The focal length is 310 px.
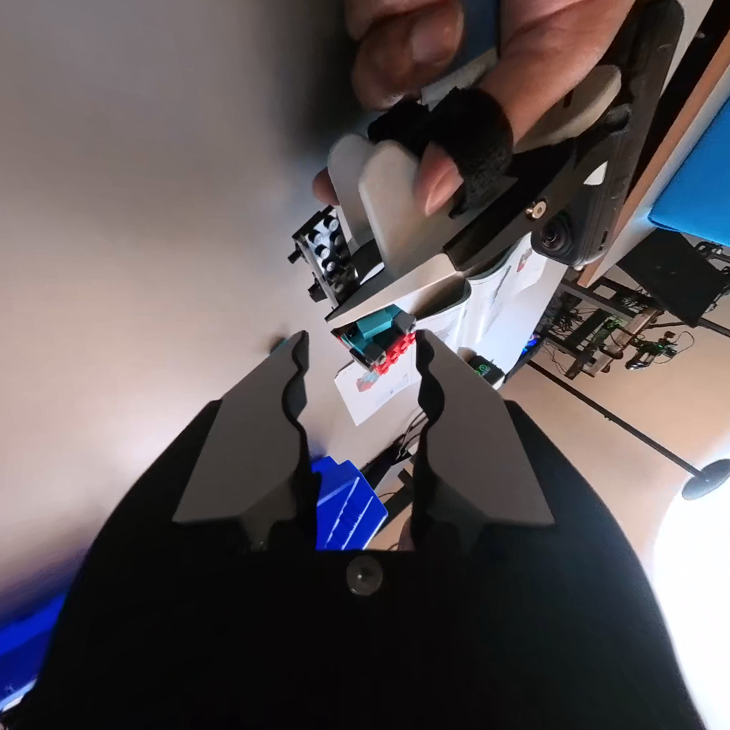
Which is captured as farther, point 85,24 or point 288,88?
point 288,88

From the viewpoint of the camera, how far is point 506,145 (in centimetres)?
10.5

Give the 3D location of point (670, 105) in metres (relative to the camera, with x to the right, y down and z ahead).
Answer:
(0.705, -0.599, 0.708)

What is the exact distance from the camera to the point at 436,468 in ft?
0.239

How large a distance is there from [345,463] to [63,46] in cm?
36.2

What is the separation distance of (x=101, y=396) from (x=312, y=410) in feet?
0.565

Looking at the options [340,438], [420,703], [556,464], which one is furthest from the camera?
[340,438]

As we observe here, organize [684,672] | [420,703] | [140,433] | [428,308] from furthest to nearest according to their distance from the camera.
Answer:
[684,672] → [428,308] → [140,433] → [420,703]

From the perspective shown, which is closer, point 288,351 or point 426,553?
point 426,553

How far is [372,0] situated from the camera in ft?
0.323

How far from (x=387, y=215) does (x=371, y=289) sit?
0.107 ft

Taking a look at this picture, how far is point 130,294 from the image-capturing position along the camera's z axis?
144 mm

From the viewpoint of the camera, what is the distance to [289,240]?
0.180 metres

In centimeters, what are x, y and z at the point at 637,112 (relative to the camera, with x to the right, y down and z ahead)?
(12.2, -11.3, 13.7)

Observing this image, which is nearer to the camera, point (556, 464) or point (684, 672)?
point (556, 464)

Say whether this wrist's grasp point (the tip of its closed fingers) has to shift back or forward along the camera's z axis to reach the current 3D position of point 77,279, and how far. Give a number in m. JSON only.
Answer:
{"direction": "back", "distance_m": 0.025}

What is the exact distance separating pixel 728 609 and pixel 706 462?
1046 mm

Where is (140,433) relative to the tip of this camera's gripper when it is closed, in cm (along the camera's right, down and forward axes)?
(-14.2, 5.8, 4.2)

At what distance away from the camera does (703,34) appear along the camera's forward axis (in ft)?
2.123

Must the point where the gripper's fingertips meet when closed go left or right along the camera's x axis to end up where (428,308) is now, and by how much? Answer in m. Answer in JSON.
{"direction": "right", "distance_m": 0.071}

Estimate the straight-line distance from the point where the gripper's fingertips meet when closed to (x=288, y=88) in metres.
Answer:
0.113

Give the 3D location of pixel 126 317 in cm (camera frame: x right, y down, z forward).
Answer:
(-11.6, -2.3, 14.9)

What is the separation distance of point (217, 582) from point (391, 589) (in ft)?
0.091

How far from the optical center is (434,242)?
0.133 meters

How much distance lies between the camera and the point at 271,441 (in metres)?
0.079

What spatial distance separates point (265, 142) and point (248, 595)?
0.170 meters

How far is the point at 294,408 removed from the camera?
0.341ft
